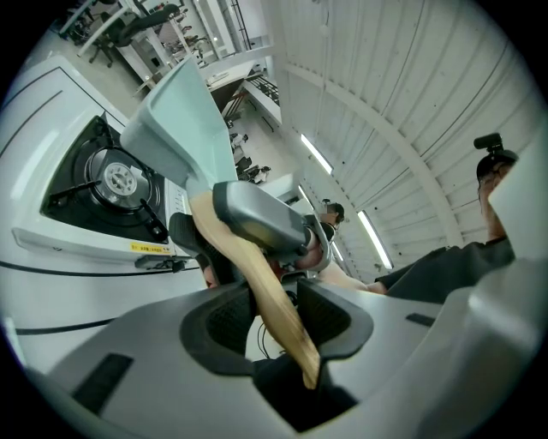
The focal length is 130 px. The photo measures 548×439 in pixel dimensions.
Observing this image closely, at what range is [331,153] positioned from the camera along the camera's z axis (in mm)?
2704

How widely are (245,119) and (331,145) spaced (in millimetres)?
3901

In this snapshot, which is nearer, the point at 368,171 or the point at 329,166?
the point at 368,171

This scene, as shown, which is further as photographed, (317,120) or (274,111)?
(274,111)

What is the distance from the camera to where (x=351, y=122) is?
167.0cm

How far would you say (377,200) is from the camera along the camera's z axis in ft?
6.691

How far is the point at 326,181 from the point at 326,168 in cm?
105.4

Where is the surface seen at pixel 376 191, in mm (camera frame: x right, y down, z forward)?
(1834, -498, 1966)

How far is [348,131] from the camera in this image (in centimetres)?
187.3

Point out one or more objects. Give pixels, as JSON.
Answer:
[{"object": "handle", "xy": [273, 296]}, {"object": "burner", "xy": [110, 179]}, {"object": "pan", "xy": [181, 121]}]

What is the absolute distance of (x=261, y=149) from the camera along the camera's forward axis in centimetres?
443.9

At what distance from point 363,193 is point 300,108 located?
8.521 feet

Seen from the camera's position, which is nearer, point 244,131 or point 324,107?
point 324,107

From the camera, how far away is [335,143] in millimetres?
2386

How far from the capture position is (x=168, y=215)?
9.35 inches

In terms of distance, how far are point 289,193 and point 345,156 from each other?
3215mm

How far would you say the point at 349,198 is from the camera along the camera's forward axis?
291.8 centimetres

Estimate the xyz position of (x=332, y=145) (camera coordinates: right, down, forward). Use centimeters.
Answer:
(128.1, -164.4, 251.0)
